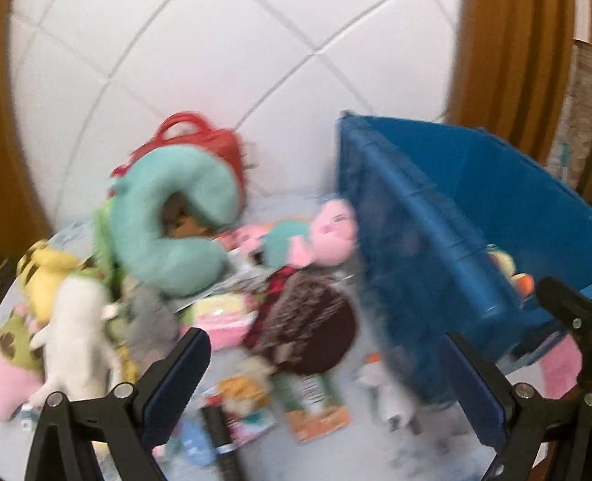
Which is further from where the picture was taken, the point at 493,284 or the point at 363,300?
the point at 363,300

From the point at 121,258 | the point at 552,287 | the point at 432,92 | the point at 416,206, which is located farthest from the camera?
the point at 432,92

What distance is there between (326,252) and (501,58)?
79.6cm

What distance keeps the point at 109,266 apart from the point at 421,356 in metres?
0.533

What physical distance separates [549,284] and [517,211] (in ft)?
1.742

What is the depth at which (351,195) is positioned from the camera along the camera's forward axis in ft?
1.750

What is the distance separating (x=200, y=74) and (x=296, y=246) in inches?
21.82

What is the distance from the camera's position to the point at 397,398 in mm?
329

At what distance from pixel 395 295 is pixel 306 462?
0.275 m

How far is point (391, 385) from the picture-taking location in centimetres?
34.9

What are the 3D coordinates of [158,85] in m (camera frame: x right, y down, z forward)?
(-0.394, -0.432, 0.629)

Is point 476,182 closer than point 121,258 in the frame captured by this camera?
No

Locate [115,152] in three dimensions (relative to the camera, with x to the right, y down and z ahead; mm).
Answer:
(-572, -278, 720)

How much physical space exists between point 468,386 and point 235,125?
80.6cm

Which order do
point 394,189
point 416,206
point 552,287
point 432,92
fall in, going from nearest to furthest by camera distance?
point 552,287, point 416,206, point 394,189, point 432,92

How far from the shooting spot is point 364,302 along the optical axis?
532 mm

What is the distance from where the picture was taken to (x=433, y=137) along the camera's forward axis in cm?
61.9

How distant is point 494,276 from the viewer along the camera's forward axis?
18.4 cm

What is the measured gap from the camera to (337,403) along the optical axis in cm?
36.2

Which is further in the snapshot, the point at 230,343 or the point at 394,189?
the point at 230,343

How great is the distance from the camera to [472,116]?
26.16 inches

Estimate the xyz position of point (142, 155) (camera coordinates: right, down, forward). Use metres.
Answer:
(-0.377, -0.208, 0.590)

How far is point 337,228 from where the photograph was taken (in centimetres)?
48.5
